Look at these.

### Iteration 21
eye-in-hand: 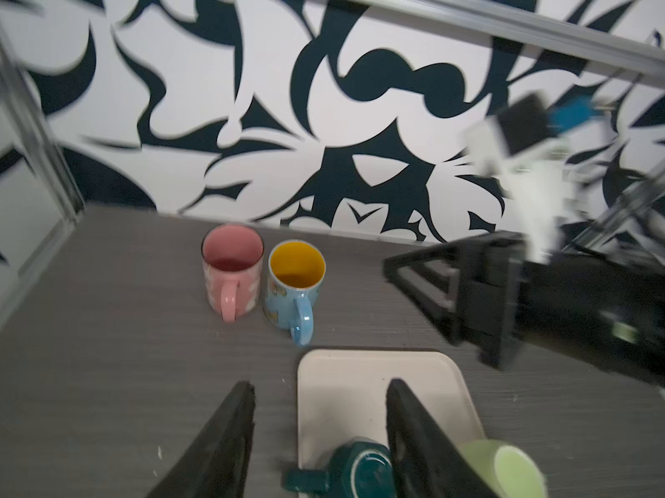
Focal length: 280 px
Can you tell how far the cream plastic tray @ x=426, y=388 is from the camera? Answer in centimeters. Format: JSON {"value_cm": 45.6}
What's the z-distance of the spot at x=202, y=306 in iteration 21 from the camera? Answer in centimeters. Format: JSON {"value_cm": 44.8}

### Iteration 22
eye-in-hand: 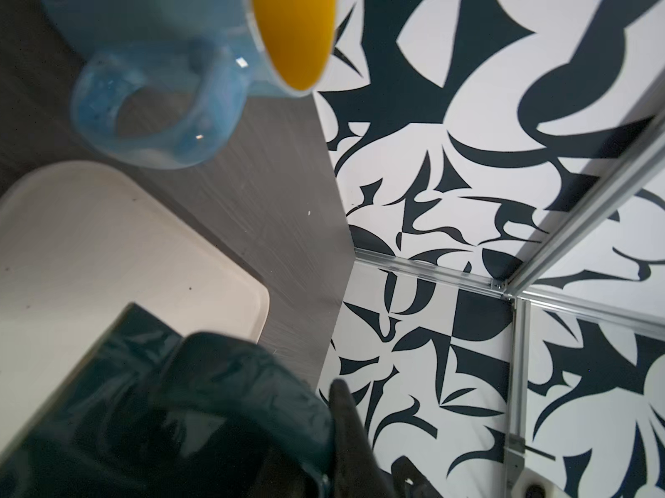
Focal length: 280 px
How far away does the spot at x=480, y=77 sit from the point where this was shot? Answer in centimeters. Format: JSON {"value_cm": 34.7}
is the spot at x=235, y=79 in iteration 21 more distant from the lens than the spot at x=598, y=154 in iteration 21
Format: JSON {"value": false}
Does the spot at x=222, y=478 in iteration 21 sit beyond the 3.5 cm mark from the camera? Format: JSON {"value": true}
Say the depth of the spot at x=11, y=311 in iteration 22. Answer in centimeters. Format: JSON {"value_cm": 12.9}
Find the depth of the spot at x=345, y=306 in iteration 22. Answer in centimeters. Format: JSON {"value_cm": 85.2}
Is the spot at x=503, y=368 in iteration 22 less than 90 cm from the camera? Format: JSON {"value": true}
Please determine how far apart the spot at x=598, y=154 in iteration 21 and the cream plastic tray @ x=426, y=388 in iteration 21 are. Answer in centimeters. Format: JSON {"value_cm": 57.1}
